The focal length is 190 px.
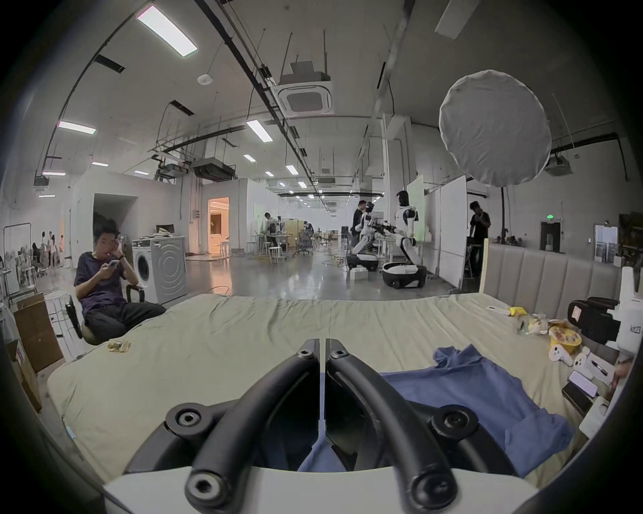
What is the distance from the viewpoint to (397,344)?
23.86 inches

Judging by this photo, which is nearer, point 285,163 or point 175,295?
point 175,295

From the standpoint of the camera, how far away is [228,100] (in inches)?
148.02

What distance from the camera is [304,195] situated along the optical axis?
728.3 centimetres

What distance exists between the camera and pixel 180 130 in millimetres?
4591

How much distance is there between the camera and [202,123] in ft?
14.79

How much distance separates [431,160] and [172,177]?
10079 mm

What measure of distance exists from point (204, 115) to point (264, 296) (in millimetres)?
6039

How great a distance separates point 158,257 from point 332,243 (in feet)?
19.23

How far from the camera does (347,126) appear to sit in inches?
229.29

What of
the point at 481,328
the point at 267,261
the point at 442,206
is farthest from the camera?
the point at 267,261

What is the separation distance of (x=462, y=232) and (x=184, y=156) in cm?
847.1

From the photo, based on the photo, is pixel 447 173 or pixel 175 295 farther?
pixel 447 173

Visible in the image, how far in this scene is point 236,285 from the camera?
126.44 inches

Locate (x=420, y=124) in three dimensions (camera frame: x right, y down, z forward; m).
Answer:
(3.681, -4.964, 5.341)

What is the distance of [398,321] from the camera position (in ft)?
2.58

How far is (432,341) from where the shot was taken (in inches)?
23.30

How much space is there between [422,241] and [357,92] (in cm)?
444.1

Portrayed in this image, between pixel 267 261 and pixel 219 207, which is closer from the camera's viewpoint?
pixel 267 261

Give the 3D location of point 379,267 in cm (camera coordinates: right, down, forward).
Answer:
(131.4, 22.1, 423.7)

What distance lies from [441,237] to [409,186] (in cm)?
174.2

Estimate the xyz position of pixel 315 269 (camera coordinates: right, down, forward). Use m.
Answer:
(-0.147, 0.270, 4.533)

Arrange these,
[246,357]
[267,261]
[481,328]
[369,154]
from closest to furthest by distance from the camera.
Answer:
1. [246,357]
2. [481,328]
3. [267,261]
4. [369,154]
